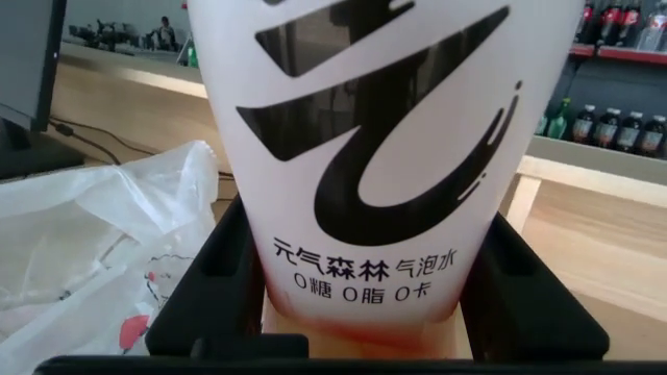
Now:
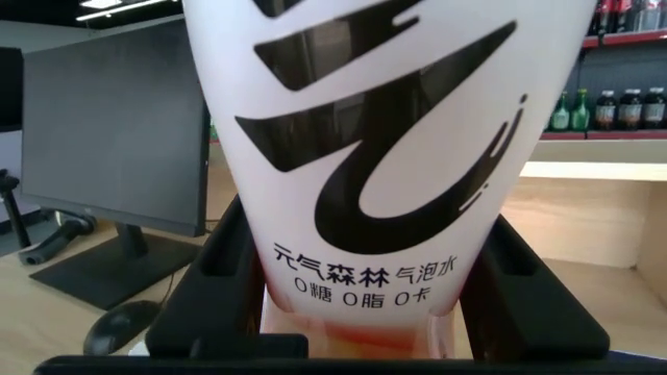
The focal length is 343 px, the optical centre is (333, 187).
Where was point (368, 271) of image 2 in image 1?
moved
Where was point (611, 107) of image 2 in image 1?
[588, 123]
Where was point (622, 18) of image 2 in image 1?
[624, 32]
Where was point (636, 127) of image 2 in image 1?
[605, 148]
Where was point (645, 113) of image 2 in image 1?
[619, 135]
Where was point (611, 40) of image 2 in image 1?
[607, 52]
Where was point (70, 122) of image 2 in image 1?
out of view
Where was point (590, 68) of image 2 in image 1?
[582, 78]
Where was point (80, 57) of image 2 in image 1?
out of view
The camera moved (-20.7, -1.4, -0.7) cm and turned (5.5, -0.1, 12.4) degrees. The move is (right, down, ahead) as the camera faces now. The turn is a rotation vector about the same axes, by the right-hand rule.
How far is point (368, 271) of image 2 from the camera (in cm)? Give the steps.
Same point in image 1: it moved, so can't triangulate
Depth ≈ 7.0 cm
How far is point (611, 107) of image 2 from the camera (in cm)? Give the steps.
Same point in image 1: (588, 123)
Lens distortion: small
With the camera's turn undone = (588, 123) rotated by (-5.5, 0.1, -12.4) degrees = (568, 104)
Parallax in x = 568 − 611 = -43 px
Pixels from centre = 568 − 333 = 235 px
Depth = (focal length × move right − pixels from centre × move ahead) ÷ parallax = (343 × (-20.7) − 235 × (-0.7)) ÷ (-43) = (-7100.1 − (-164.5)) ÷ (-43) = -6935.6 ÷ (-43) = 161.3 cm
